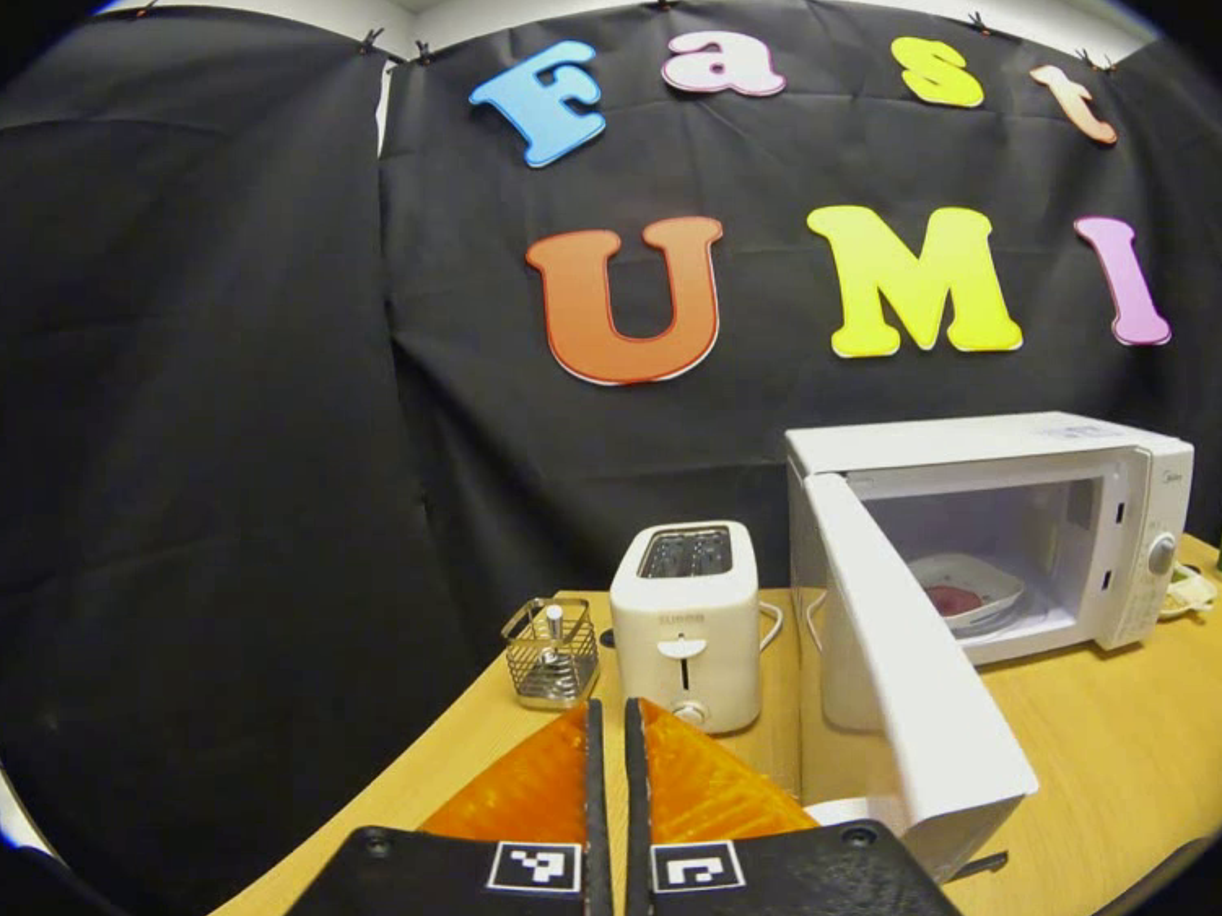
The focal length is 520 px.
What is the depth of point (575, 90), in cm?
69.3
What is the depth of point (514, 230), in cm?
74.9
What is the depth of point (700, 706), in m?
0.387
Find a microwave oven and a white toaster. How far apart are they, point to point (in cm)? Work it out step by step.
Microwave oven: at (1047, 575), depth ≈ 41.5 cm
White toaster: at (685, 591), depth ≈ 38.0 cm
Gap in the image plane ≈ 40.6 cm
Depth gap = 41.5 − 38.0 = 3.5 cm
Straight-line distance = √(gap in the image plane² + depth gap²) = √(40.6² + 3.5²) = 40.8 cm
